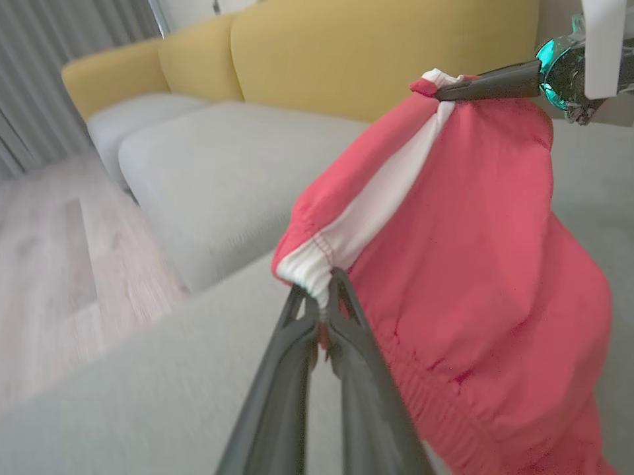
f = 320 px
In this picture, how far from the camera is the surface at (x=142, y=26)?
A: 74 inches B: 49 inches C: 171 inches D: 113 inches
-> D
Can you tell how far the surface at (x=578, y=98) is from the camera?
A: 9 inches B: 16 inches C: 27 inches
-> A
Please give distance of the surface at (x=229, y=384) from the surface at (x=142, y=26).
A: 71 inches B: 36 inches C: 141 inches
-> C
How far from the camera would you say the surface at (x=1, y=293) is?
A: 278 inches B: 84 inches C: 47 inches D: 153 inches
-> C
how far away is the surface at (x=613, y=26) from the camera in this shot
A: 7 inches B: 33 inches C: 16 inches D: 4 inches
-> A
